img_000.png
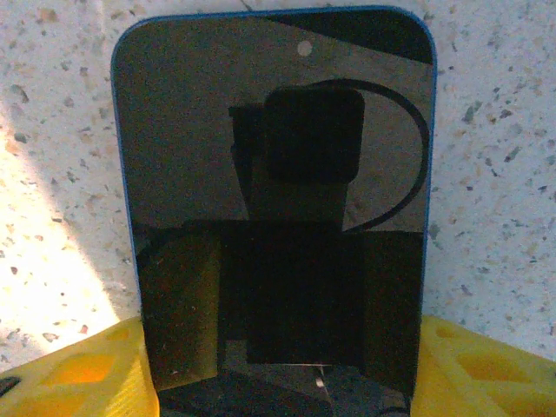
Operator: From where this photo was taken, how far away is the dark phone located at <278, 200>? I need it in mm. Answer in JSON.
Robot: {"estimate_mm": 78}
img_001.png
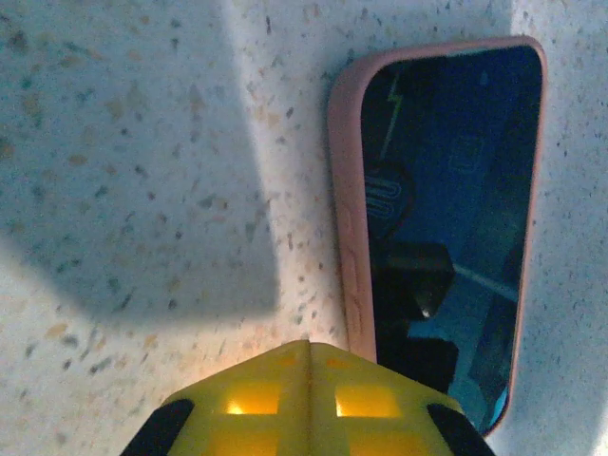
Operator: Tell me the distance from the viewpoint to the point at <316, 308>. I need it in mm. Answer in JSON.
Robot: {"estimate_mm": 99}
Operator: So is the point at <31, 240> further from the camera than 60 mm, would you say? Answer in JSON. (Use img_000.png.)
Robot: {"estimate": true}
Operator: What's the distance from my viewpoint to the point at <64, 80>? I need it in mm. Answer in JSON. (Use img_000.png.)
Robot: {"estimate_mm": 81}
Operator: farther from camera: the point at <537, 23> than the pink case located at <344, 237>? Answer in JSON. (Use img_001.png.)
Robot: {"estimate": true}
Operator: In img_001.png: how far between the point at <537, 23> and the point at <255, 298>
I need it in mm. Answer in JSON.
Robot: {"estimate_mm": 125}
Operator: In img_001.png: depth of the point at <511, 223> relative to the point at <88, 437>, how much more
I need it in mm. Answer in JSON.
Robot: {"estimate_mm": 45}
